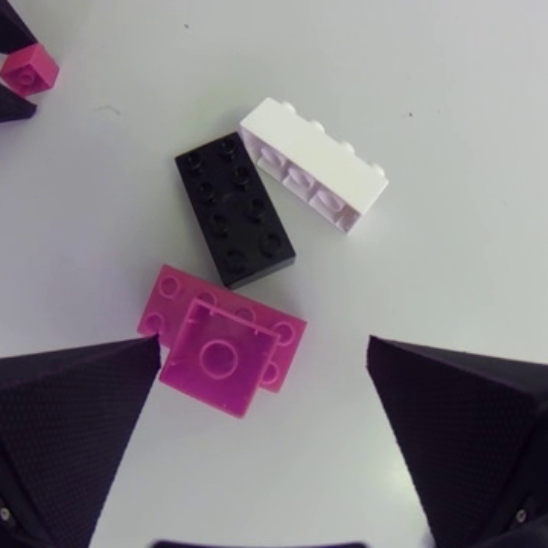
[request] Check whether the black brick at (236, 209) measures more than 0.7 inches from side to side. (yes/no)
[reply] yes
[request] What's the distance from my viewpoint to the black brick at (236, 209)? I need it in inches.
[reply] 5.6
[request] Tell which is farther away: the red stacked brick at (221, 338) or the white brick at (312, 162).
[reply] white brick
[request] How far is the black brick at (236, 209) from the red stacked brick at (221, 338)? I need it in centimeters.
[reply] 5.6
